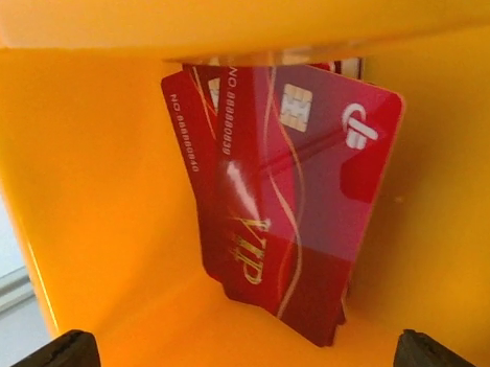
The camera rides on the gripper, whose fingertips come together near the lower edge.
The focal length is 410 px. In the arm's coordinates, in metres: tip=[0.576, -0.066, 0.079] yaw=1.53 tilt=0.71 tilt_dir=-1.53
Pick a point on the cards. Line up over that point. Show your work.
Cards: at (282, 211)
Spot straight below the gripper: (333, 275)
Gap right in the image ~ -0.019 m
Gap up in the image ~ 0.015 m
Image right, in the arm's axes = (cos(yaw), sin(yaw)) = (cos(1.53), sin(1.53)) = (0.041, 0.999)
Image up, in the arm's axes = (-sin(yaw), cos(yaw)) = (-0.999, 0.041)
Move = gap right * image right + gap up * image up = -0.019 * (0.041, 0.999) + 0.015 * (-0.999, 0.041) = (-0.016, -0.018) m
Target = tip + move = (0.576, -0.066) + (-0.016, -0.018) = (0.560, -0.084) m
Length of the move = sqrt((-0.016)**2 + (-0.018)**2) = 0.024 m
Lined up before moving (within 0.02 m)? 0.024 >= 0.02, so no
